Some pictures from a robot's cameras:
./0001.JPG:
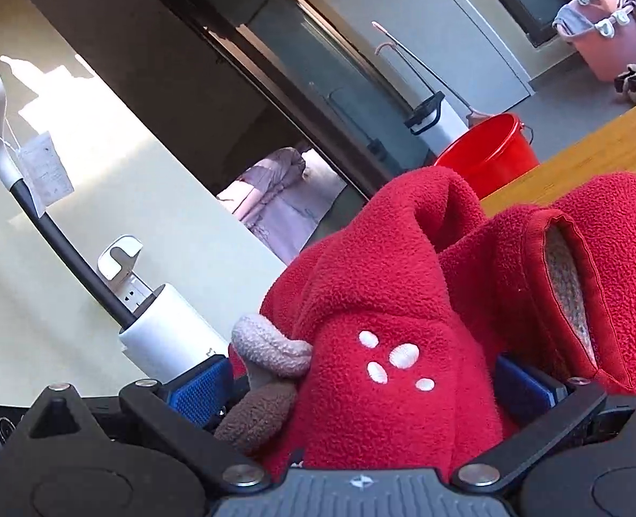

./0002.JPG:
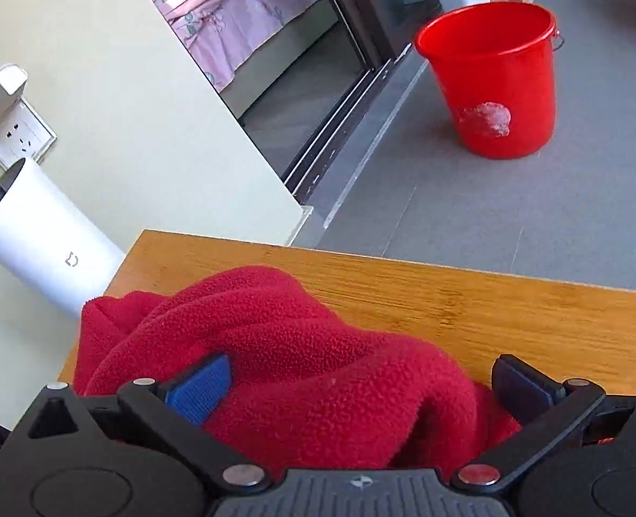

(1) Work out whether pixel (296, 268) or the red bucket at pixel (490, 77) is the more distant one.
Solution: the red bucket at pixel (490, 77)
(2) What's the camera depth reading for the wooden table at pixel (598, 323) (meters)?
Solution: 0.135 m
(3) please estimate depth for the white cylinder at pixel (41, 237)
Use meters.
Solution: 0.333 m
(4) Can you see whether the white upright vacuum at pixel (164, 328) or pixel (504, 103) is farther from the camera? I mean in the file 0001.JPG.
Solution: pixel (504, 103)
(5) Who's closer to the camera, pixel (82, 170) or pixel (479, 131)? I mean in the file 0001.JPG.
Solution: pixel (82, 170)
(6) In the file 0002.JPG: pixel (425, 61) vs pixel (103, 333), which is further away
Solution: pixel (425, 61)
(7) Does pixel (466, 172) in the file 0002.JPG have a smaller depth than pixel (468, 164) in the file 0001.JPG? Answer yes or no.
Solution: yes
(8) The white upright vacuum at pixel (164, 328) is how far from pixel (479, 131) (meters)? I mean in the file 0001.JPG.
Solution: 1.077 m
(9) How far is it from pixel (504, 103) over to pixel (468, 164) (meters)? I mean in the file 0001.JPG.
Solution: 1.148 m
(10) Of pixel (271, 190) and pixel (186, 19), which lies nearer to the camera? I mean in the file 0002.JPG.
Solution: pixel (271, 190)
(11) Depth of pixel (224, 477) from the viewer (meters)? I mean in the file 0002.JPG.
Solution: 0.056 m
